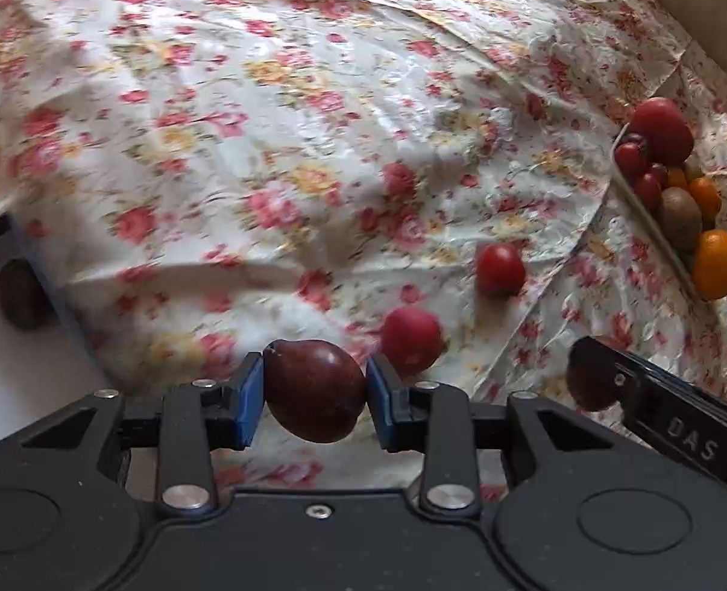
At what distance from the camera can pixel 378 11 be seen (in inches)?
12.97

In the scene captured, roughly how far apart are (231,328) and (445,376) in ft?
0.40

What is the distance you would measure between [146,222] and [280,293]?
0.08m

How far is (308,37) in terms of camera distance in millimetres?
300

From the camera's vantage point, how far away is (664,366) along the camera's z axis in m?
0.30

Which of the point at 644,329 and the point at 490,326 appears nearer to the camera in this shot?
the point at 490,326

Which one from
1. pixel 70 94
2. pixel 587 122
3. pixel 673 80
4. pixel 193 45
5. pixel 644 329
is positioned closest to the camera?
pixel 70 94

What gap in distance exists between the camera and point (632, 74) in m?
0.45

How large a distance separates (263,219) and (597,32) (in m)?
0.51

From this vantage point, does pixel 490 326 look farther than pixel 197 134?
Yes

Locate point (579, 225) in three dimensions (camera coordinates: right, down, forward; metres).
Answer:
(0.171, -0.052, 0.324)

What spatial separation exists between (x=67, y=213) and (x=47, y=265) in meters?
0.03

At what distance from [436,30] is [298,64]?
13.9 cm

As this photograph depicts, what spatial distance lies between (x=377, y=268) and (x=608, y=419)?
19.8cm

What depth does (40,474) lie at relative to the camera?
56 mm

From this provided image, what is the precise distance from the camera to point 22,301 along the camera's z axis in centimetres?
18.6

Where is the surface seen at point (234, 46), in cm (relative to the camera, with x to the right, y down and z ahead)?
(-8.8, -17.5, 27.2)

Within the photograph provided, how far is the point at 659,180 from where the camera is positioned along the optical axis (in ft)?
1.16

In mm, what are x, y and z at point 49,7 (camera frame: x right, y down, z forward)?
(-243, -223, 233)

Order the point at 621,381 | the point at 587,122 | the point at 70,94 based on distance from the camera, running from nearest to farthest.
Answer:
1. the point at 621,381
2. the point at 70,94
3. the point at 587,122

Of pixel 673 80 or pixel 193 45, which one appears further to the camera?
pixel 673 80

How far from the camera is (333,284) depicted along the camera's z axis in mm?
257

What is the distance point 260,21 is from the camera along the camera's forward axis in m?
0.29
